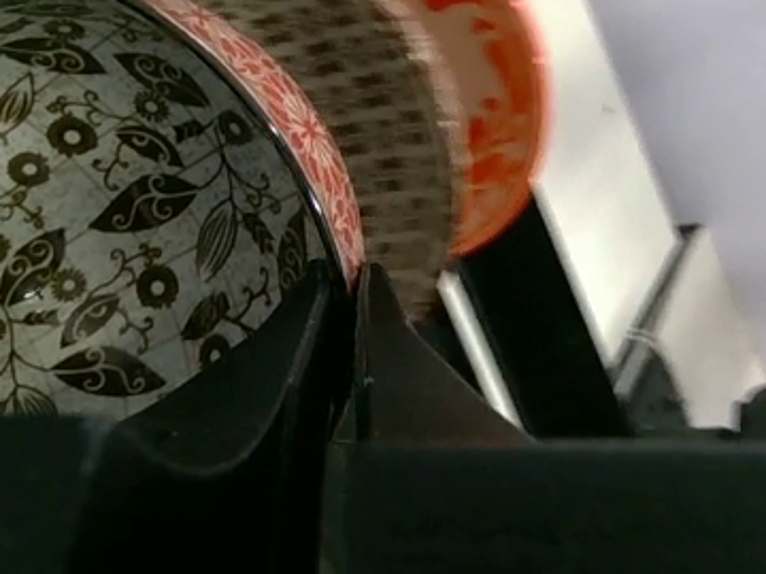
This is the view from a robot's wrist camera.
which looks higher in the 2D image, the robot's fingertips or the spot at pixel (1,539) The robot's fingertips.
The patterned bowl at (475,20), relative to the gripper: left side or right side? Right.
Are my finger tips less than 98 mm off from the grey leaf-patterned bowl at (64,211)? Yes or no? Yes.
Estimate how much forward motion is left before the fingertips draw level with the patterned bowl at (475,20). 11.6 cm.
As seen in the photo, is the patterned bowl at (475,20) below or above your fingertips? Above.
